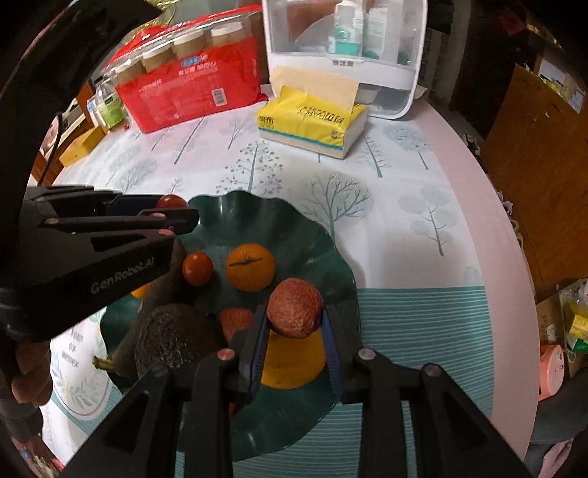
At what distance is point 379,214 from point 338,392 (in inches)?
7.68

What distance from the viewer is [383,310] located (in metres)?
0.176

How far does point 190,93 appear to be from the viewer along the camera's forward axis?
1.009 ft

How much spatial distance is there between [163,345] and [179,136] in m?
0.381

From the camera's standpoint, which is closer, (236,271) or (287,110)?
(236,271)

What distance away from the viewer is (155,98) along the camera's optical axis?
29.2 centimetres

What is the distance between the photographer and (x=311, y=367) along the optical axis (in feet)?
0.389

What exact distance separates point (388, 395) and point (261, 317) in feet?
0.220

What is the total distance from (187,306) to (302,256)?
10.1 cm

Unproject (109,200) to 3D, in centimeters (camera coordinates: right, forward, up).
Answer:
(-12.2, 10.8, 3.4)

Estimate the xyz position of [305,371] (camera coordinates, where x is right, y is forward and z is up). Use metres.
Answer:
(0.006, 0.117, -0.069)

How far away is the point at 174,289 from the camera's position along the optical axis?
0.165 metres

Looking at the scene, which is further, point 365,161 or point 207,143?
point 207,143

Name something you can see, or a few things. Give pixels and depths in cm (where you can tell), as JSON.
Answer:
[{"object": "dark avocado", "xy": [169, 338], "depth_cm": 11.2}, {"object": "white dish", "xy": [77, 368]}, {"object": "yellow fruit", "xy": [294, 362], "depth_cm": 11.5}, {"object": "dark green wavy plate", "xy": [257, 217], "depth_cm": 20.7}, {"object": "small tomato", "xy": [197, 268], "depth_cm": 17.4}, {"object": "rough reddish-brown fruit", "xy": [295, 307], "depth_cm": 10.3}]

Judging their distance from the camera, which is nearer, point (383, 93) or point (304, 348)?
point (304, 348)

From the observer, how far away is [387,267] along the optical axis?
0.195 metres

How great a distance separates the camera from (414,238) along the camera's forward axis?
208mm

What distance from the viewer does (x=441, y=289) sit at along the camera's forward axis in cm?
18.0
